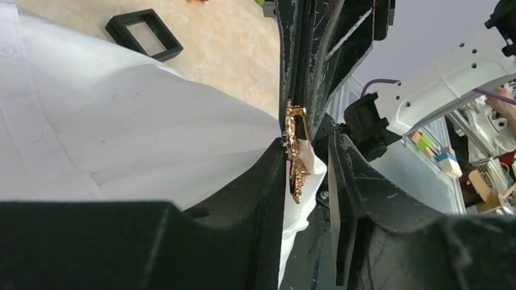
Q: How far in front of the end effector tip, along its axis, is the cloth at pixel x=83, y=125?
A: 12.4cm
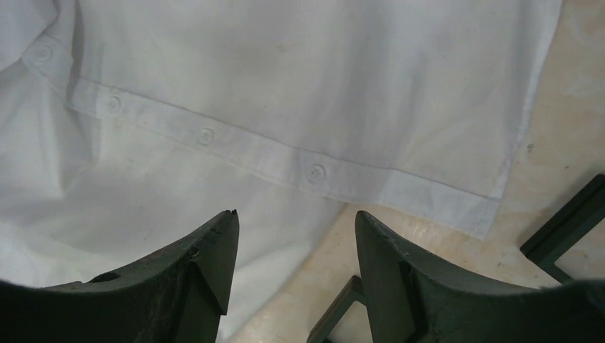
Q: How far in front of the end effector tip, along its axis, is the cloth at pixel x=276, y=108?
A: 10.3cm
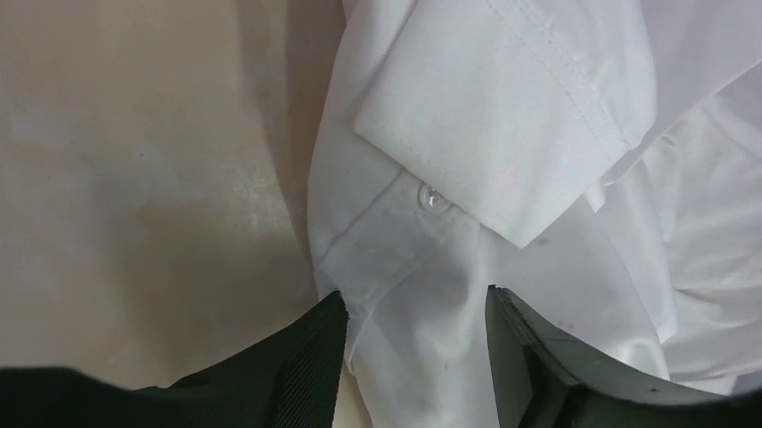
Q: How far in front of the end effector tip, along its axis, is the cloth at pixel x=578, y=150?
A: 2.5cm
